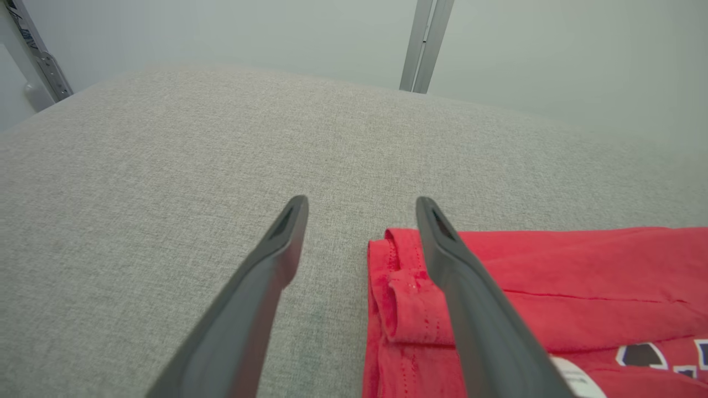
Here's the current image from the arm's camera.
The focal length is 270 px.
Taking 8 inches as the threshold, is the red hem at [396, 287] beyond it from the camera? Yes or no?
No
Measured from the camera, is the surface at [358, 298] farther than the surface at [72, 165]? Yes or no?
No
what's the gap in depth from the surface at [147, 181] to the surface at [112, 110]
Report lengths in inches. No need to be exact. Tell me briefly.
3 inches behind.
How far is the surface at [385, 132] from me, looking through this camera in inches? No need to be exact. Tell me briefly.
Around 11 inches.
Which would the camera see as farther away: the surface at [225, 53] or the surface at [352, 107]? Answer in a sentence.
That would be the surface at [225, 53].
If you measured straight from the surface at [112, 110] to the red hem at [396, 287] with a ruler, what would you get in inches? No need to be exact. Tell me briefly.
About 14 inches, straight-line.
